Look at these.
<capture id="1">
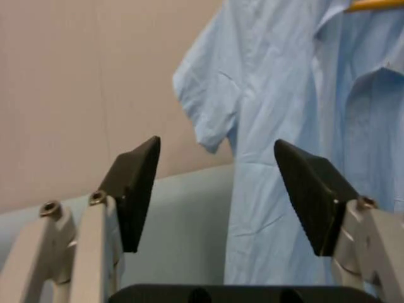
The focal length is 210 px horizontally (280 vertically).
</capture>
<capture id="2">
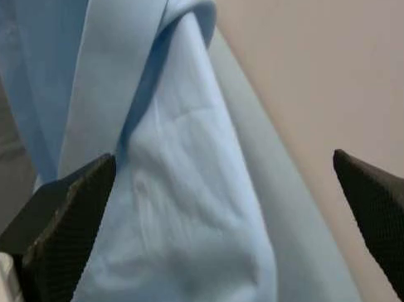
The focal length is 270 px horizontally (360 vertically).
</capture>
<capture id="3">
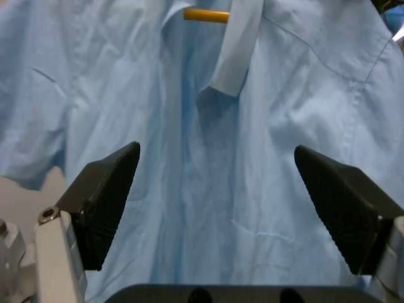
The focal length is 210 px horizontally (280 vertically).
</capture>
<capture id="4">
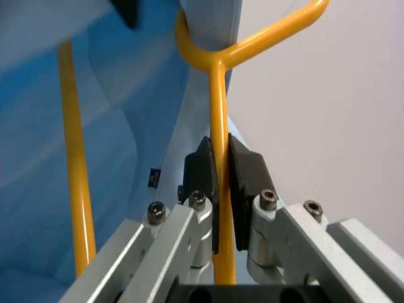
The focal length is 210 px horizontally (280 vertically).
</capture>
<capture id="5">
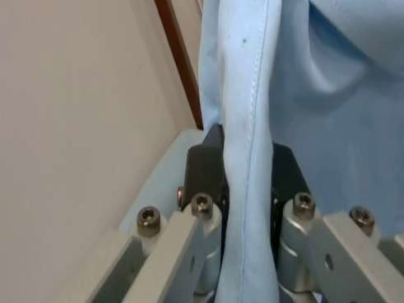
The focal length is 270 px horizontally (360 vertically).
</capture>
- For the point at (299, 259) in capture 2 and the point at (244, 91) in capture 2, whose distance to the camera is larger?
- The point at (244, 91) in capture 2
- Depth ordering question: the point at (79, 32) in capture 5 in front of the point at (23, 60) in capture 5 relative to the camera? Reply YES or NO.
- NO
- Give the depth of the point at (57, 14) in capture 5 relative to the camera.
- 574 millimeters
